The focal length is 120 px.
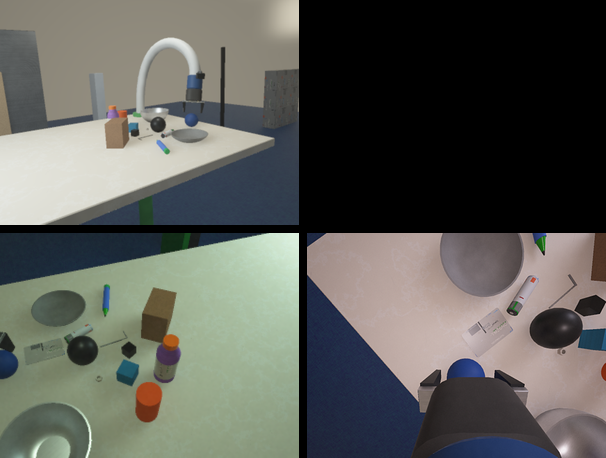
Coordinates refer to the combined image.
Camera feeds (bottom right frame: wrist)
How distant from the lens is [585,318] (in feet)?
0.768

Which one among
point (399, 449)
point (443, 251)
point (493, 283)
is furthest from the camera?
point (399, 449)

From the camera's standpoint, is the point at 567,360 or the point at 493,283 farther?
the point at 567,360

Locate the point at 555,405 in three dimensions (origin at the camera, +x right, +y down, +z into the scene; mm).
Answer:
(203, 122, 239)

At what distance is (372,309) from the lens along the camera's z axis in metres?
0.198

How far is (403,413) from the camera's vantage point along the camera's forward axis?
93.3 centimetres

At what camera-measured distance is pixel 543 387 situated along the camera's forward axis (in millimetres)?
235

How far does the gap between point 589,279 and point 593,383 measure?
210mm

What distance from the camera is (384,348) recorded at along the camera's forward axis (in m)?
0.203

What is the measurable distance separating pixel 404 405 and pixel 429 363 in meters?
0.923

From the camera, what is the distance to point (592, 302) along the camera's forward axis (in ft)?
0.676

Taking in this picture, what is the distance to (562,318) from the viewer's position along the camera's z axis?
0.164m

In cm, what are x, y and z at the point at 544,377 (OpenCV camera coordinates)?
(17.7, 6.5, 23.4)

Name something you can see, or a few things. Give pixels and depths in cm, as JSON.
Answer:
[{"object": "bowl", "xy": [482, 261], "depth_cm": 20.6}, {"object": "ball", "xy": [465, 369], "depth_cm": 16.3}, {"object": "nut", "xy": [563, 350], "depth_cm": 23.1}, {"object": "hex key", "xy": [567, 292], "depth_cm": 22.4}, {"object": "card", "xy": [487, 332], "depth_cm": 21.7}, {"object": "battery", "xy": [523, 295], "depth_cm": 19.9}]

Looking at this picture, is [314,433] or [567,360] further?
[314,433]

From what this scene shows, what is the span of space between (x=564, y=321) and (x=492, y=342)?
104 mm

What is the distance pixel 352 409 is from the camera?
2.940 feet

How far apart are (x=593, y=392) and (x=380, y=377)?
1.105 meters
